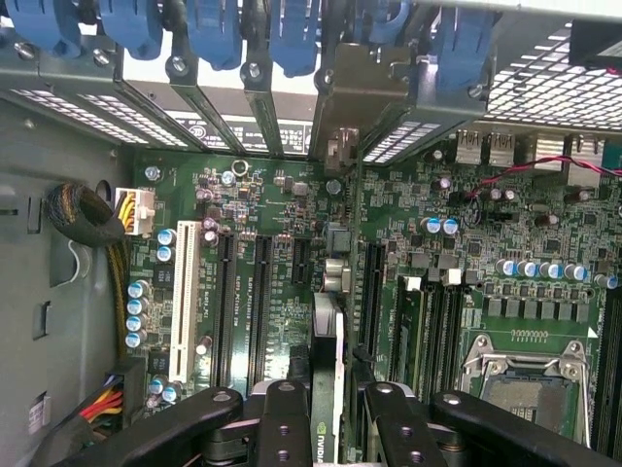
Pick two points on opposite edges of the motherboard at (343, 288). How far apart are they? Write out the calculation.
Real size ≈ 27.8 cm
Endpoints: (131, 271), (611, 310)
Size in the image = √((611 - 131)² + (310 - 271)²) = 482 px
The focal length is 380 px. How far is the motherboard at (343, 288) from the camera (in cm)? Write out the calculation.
Distance from the camera = focal length × real size / size in the image = 380 × 27.8 / 482 = 21.9 cm
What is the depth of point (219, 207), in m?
0.21
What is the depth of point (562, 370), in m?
0.22
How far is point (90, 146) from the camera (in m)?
0.18
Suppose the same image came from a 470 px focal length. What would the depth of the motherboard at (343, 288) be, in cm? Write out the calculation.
Distance from the camera = focal length × real size / size in the image = 470 × 27.8 / 482 = 27.1 cm
